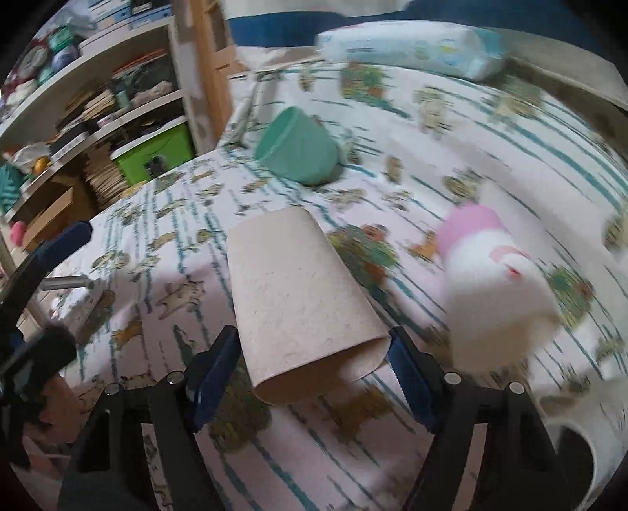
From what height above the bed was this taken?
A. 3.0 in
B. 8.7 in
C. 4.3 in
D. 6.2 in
D
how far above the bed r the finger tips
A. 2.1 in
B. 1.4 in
B
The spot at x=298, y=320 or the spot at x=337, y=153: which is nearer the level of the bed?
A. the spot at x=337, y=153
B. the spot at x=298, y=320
A
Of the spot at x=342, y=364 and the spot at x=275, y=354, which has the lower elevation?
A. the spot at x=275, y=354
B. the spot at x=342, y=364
B
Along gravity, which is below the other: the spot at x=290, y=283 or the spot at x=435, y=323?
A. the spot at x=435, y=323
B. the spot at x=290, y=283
A
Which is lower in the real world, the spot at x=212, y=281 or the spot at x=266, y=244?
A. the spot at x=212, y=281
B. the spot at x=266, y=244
A
